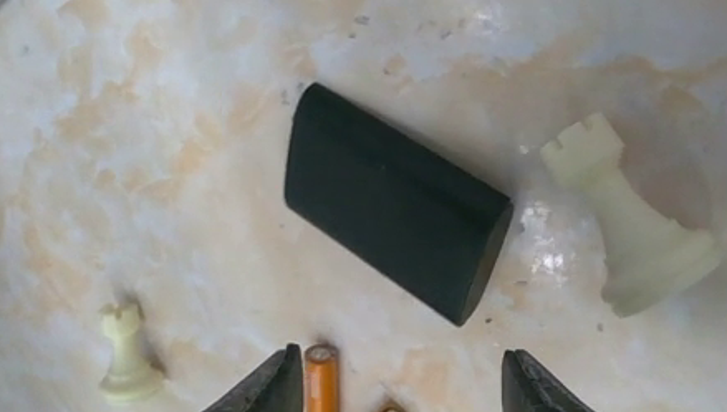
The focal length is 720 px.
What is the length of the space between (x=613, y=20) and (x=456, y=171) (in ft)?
0.158

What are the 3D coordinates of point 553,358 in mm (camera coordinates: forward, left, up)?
(176, -48, -38)

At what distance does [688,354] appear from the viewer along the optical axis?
0.502ft

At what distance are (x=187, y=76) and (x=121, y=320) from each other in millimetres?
110

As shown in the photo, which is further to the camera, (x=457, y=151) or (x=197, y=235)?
(x=197, y=235)

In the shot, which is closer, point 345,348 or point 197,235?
point 345,348

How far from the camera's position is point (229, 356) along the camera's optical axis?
262 mm

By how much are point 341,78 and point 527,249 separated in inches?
2.45

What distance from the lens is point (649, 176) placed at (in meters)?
0.143

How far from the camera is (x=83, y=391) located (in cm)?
35.0

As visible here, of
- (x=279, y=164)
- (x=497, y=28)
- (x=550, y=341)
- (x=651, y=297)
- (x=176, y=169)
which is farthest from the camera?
(x=176, y=169)

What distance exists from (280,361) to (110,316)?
0.164m

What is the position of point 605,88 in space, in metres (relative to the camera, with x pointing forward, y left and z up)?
(0.143, -0.049, 0.024)

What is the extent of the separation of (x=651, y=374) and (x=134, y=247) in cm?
18.7

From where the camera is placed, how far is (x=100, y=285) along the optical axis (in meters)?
0.296

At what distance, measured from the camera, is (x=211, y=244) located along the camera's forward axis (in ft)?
0.792

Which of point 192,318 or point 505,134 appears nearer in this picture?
point 505,134

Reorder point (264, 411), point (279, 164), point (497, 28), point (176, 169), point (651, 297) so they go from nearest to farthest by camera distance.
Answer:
1. point (264, 411)
2. point (651, 297)
3. point (497, 28)
4. point (279, 164)
5. point (176, 169)

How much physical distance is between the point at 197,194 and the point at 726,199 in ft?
0.519

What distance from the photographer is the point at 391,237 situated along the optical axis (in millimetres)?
180

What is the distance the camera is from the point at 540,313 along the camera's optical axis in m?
0.173

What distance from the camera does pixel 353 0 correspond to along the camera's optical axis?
17.1 cm

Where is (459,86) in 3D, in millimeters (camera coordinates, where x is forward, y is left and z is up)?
(163, -22, 27)
